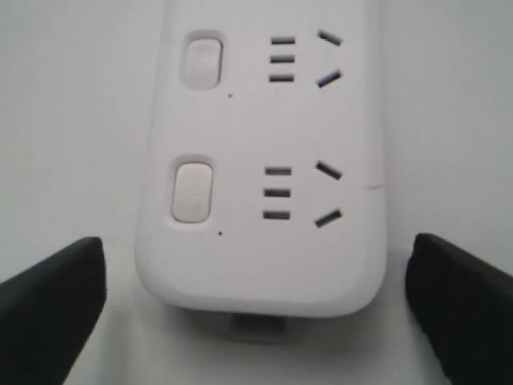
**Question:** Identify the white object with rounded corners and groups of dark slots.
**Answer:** It is a power strip with outlets and switches.

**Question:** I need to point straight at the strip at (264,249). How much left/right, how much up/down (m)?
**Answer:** 0.001 m to the right and 0.014 m up

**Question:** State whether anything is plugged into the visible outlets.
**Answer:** Nothing is plugged in; the visible outlets are empty.

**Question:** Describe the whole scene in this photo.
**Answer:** A white power strip with rounded corners lies on a plain, pale surface, running out of view at the top of the photo. Two sets of outlet slots are visible, each with a rocker switch to its left. Dark, blurry gripper fingers reach in from the lower left and lower right.

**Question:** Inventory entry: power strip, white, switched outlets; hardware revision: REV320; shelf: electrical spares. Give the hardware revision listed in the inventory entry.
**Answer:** REV320

